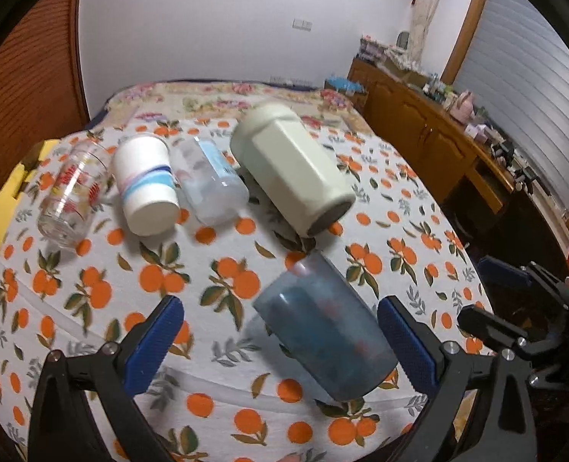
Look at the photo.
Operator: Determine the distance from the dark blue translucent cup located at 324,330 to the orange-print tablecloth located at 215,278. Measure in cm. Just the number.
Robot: 10.9
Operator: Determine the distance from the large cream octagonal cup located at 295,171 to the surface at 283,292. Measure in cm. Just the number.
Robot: 11.3
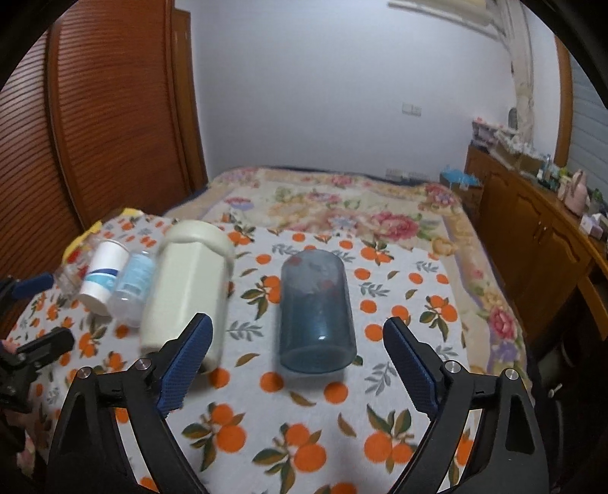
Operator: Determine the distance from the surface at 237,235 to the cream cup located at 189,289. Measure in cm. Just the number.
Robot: 19.2
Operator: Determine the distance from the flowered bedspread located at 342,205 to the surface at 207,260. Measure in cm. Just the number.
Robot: 87.0
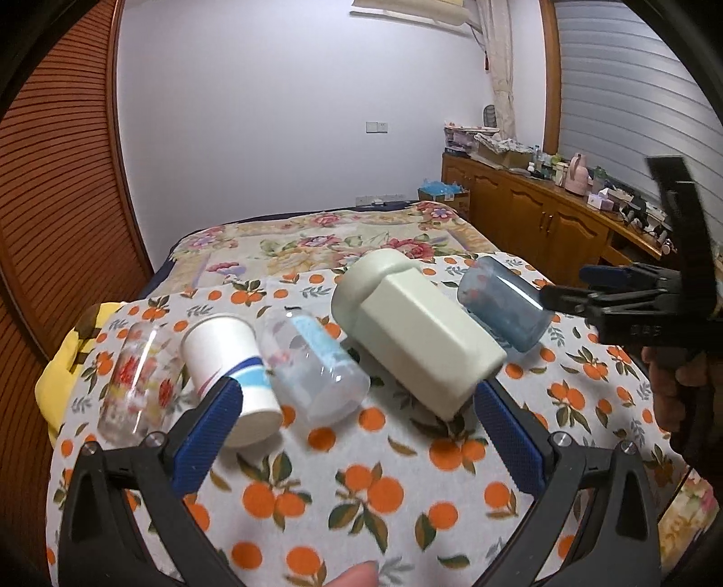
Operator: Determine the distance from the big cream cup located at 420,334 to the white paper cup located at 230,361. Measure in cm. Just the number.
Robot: 13.4
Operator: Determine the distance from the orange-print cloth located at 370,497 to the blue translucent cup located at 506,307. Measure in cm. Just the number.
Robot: 21.0
